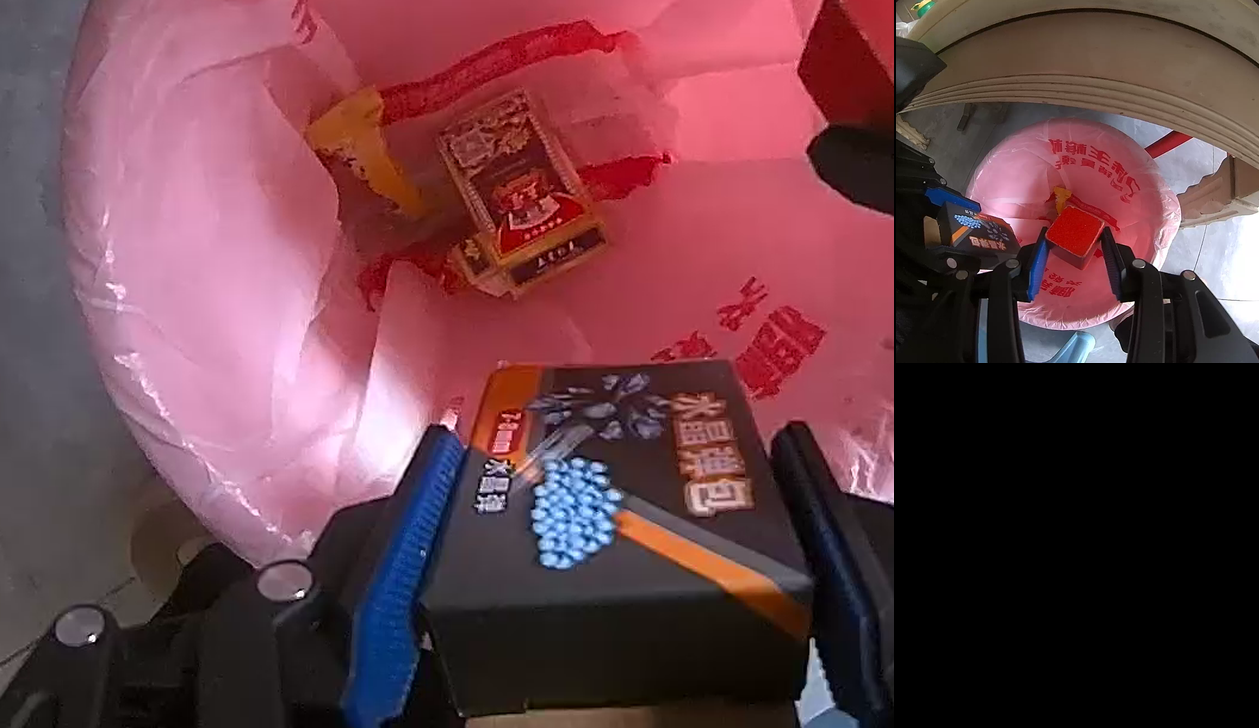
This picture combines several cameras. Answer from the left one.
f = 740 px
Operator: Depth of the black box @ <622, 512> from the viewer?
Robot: 102 millimetres.
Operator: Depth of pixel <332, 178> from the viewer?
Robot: 318 millimetres.
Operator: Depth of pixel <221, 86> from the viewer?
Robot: 199 millimetres.
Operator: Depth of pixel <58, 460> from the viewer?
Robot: 453 millimetres.
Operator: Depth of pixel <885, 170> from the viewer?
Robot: 95 millimetres.
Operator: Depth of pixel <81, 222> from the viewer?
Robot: 152 millimetres.
